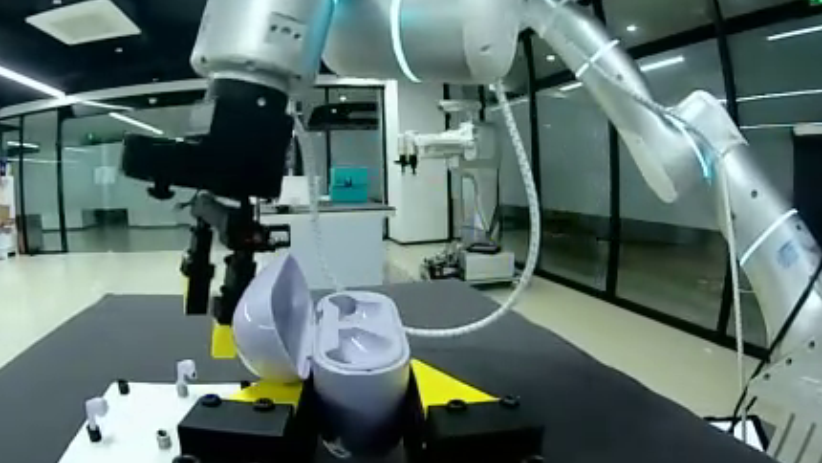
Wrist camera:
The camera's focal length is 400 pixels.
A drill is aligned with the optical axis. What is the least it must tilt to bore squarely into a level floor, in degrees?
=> 84
